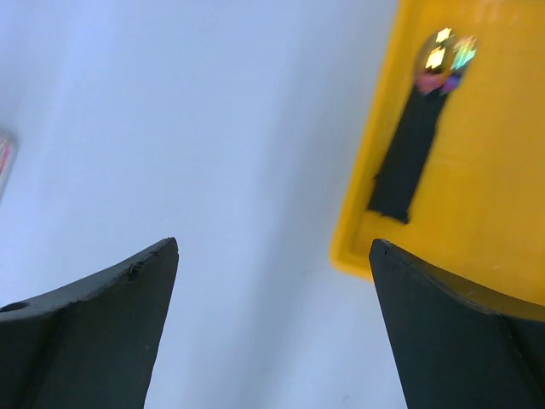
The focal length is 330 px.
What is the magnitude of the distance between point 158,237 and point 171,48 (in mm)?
288

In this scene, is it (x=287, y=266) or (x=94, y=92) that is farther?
(x=94, y=92)

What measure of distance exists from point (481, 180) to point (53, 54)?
0.697 meters

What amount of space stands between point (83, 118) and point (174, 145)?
0.185 metres

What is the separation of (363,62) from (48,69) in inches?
21.12

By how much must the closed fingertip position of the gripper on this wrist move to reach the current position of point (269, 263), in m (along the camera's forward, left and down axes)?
(0.288, 0.008, 0.058)

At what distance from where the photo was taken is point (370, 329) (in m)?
0.398

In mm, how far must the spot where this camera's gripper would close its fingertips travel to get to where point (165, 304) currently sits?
51

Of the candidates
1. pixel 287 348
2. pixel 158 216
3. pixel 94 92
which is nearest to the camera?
pixel 287 348

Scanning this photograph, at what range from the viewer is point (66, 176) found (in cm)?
54.6

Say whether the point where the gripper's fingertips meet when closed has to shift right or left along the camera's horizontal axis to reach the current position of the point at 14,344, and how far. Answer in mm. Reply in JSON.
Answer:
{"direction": "left", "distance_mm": 45}

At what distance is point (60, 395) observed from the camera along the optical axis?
0.073 meters

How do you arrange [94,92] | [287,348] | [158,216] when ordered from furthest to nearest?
[94,92]
[158,216]
[287,348]

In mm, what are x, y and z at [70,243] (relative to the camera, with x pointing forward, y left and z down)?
(533, 333, 59)

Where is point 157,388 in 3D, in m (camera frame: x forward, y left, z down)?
(0.469, 0.170, 0.259)

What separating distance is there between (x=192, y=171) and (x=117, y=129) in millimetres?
156

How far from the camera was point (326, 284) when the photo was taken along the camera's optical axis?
1.365 ft

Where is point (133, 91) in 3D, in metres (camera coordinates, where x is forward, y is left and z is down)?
(0.522, 0.226, -0.181)

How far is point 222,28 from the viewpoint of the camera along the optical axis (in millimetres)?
487

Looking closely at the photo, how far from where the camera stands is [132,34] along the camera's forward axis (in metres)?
0.532

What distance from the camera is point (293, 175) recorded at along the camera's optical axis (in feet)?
1.439

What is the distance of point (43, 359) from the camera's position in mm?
65

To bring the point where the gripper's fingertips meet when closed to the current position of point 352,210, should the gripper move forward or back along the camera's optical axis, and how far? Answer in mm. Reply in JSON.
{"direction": "forward", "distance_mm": 217}

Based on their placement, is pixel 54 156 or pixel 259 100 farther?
pixel 54 156

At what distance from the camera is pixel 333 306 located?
1.350 feet

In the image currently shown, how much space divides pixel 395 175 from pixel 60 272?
1.736 ft

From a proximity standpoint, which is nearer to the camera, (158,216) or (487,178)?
(487,178)
